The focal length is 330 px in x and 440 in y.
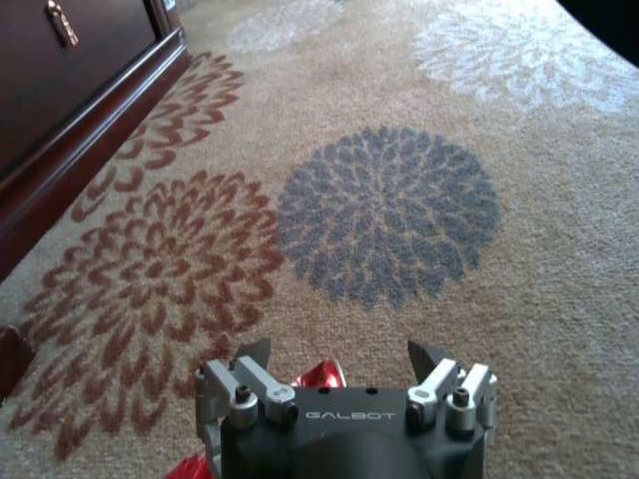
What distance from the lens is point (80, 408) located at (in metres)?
0.280

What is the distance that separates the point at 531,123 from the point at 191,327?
1.446 feet

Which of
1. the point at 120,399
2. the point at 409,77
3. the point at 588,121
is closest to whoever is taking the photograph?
the point at 120,399

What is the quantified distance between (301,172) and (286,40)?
48.2cm

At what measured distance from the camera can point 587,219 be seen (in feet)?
0.990

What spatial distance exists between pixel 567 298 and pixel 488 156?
0.169m

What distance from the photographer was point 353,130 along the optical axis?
477mm

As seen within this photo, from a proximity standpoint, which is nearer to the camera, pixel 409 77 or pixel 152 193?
pixel 152 193

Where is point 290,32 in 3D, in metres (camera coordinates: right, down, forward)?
(-0.084, -0.411, 0.834)

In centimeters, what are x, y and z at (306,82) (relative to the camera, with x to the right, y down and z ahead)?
(-3.2, -23.2, 61.7)

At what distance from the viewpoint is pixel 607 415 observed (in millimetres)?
205

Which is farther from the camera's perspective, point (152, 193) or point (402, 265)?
point (152, 193)

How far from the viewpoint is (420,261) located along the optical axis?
308 mm

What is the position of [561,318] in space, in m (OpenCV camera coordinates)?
(0.185, 0.043, 0.249)

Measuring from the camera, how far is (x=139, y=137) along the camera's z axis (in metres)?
0.608

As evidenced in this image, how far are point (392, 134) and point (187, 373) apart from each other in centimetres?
33.9

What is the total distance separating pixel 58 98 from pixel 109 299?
325 mm

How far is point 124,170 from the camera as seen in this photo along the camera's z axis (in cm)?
53.7

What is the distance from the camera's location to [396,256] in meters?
0.317

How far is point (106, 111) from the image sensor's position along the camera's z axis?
582 millimetres

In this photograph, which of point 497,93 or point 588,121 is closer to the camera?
point 588,121

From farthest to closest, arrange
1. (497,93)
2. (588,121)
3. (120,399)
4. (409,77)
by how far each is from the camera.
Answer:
1. (409,77)
2. (497,93)
3. (588,121)
4. (120,399)

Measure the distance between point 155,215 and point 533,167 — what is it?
473 mm
